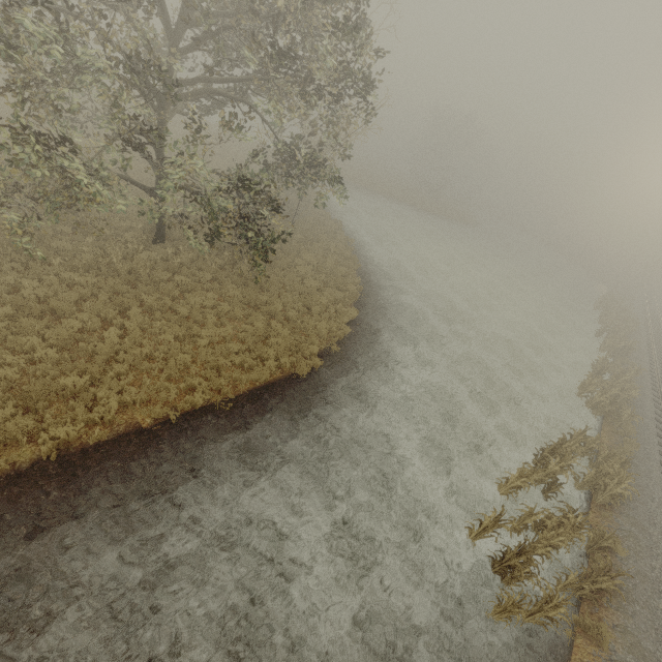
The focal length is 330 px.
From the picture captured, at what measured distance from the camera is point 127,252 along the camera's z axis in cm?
1444

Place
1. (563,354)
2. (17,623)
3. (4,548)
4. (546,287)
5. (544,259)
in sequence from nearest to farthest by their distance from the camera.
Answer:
(17,623) → (4,548) → (563,354) → (546,287) → (544,259)

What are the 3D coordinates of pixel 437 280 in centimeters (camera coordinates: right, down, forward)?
(859, -407, 2683)

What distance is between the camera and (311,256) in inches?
779

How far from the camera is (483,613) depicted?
28.0 feet

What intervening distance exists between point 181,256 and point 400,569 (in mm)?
14351

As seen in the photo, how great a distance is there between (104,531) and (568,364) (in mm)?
27014

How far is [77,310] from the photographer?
440 inches

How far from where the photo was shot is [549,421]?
1677cm

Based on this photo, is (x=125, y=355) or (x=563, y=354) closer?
(x=125, y=355)

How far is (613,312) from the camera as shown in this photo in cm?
3409

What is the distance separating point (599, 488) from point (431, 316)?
38.0 feet

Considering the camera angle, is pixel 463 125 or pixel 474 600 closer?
pixel 474 600

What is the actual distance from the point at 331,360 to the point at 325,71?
10160 millimetres

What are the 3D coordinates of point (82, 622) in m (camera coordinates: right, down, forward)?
(-4.50, 5.27, 5.99)

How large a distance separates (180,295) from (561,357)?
2519 centimetres

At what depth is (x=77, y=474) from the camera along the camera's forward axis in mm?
7621

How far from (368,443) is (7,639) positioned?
29.7ft

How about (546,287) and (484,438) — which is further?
(546,287)

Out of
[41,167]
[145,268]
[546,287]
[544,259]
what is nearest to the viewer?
[41,167]

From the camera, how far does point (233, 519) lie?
8141 mm
